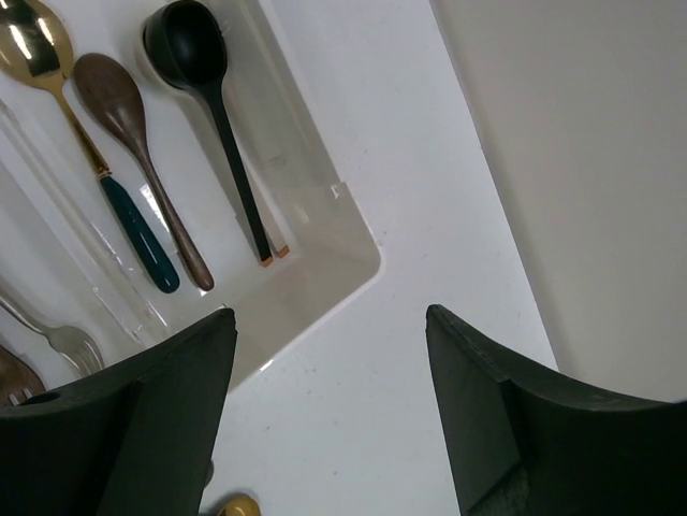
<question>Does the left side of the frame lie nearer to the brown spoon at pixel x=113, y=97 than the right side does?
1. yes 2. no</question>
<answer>1. yes</answer>
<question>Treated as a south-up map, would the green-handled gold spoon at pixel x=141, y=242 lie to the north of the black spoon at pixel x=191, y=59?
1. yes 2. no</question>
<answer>1. yes</answer>
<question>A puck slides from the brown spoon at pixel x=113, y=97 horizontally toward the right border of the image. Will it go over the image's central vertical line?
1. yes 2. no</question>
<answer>1. yes</answer>
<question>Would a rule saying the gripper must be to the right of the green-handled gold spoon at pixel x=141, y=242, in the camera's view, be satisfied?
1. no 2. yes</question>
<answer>2. yes</answer>
